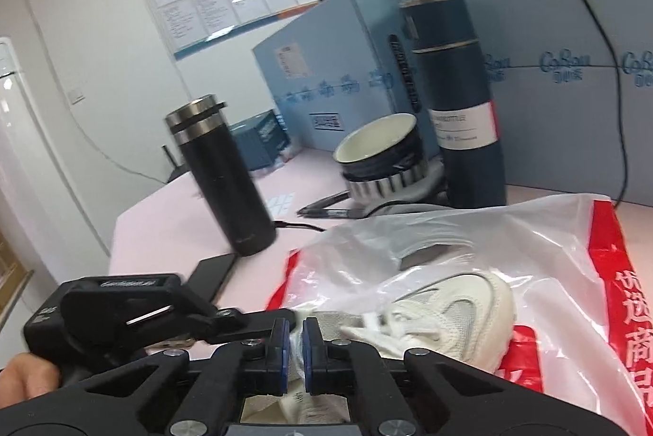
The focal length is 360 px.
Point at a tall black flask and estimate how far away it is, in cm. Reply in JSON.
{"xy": [198, 126], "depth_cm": 39.8}
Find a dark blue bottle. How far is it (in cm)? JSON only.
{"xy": [446, 45], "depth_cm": 25.1}
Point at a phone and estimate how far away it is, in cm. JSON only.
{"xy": [212, 272], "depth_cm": 45.8}
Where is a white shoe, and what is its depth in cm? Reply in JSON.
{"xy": [462, 317], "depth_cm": 18.2}
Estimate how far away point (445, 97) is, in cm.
28.3
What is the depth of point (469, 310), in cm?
18.6
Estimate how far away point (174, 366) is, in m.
0.081
